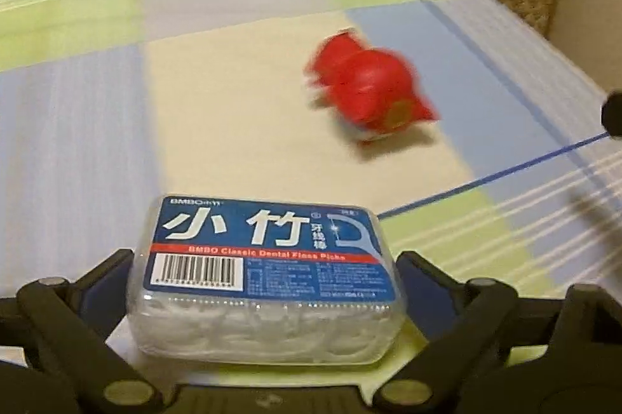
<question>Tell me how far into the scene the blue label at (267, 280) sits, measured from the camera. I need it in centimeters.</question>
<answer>12.7</answer>
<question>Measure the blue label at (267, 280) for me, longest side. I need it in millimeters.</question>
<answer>70</answer>
